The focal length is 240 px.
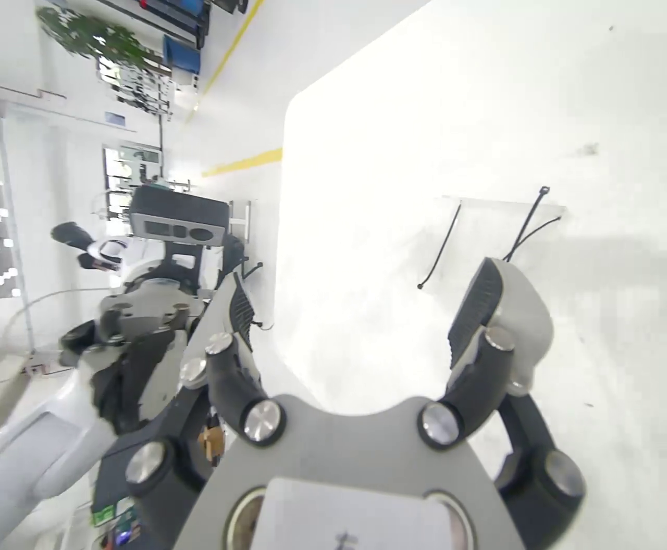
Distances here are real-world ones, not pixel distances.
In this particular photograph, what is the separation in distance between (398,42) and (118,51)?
18.612 feet

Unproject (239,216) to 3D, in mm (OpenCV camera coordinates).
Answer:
(-1453, -519, 2944)

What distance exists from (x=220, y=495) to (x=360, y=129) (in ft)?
1.258

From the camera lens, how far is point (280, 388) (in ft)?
7.194

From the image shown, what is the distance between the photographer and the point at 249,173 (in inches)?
104.78

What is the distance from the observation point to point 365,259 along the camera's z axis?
1.117 ft

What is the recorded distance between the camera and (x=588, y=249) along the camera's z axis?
16.9 centimetres

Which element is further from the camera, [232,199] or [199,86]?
[199,86]

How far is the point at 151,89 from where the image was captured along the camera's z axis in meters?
4.568

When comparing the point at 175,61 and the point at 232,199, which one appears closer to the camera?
the point at 232,199

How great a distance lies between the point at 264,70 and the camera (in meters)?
2.233

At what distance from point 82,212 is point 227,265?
14.708ft

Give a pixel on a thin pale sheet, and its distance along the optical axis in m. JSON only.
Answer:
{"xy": [499, 206], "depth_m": 0.211}

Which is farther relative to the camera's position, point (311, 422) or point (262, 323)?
point (262, 323)

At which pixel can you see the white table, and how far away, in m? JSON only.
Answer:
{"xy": [416, 129], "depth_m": 0.274}

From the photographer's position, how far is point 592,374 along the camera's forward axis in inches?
6.64

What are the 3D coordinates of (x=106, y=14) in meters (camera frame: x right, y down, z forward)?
(-3.511, -3.438, 3.232)

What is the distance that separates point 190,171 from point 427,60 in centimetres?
579.2

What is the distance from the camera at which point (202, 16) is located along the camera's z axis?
346.2cm
